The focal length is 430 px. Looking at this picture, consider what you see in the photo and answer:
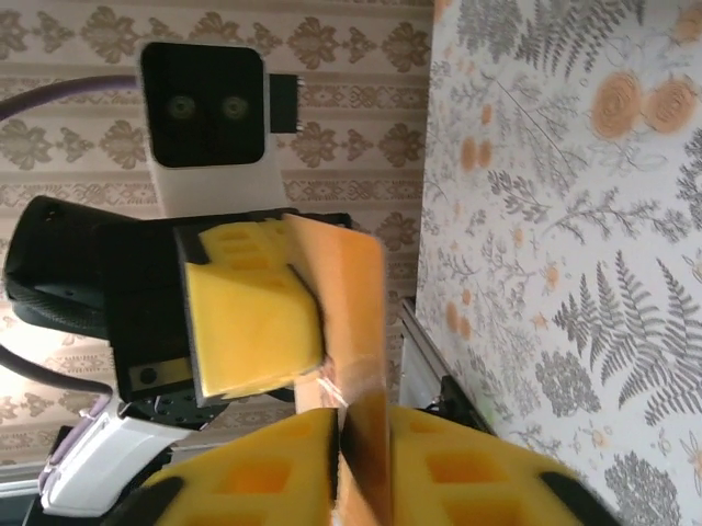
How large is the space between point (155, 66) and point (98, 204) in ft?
1.87

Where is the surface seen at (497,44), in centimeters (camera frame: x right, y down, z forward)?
(13.7, -20.9, 40.6)

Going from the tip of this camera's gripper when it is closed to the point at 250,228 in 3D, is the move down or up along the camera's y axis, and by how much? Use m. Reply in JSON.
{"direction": "up", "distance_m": 0.046}

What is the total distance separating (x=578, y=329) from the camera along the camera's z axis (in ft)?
1.02

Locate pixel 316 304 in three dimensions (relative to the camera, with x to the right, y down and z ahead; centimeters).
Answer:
(-0.9, 1.0, 9.9)

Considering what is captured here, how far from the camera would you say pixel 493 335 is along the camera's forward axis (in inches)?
17.43

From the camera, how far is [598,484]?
0.975 feet

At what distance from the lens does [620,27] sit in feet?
0.86

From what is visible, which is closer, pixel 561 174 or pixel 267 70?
pixel 267 70

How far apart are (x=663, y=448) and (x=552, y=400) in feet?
0.34

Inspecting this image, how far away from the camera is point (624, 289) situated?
0.878ft

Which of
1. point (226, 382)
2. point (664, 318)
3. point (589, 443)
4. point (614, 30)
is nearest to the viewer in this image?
point (226, 382)

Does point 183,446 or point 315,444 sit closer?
point 315,444

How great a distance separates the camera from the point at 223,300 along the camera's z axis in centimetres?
10.2

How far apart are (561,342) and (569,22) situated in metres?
0.24

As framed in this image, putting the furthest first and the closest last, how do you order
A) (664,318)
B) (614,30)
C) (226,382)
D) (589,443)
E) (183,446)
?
(183,446) → (589,443) → (614,30) → (664,318) → (226,382)

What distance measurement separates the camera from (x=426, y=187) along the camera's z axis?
62.1cm

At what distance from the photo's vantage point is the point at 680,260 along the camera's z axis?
22.8cm

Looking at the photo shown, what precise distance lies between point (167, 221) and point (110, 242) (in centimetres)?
2.0

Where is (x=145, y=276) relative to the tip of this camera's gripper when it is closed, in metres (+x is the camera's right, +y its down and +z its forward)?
(-0.075, -0.031, 0.057)

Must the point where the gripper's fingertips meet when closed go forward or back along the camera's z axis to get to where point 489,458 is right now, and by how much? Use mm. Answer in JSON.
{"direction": "back", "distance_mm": 25}

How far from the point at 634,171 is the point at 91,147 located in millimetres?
646

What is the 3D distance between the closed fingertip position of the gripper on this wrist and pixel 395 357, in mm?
733

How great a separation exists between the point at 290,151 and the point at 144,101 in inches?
20.62

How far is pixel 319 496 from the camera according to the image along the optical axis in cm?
6.2

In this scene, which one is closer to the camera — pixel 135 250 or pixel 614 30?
pixel 135 250

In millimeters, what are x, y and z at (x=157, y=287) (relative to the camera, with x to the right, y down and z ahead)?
(-70, 9, 153)
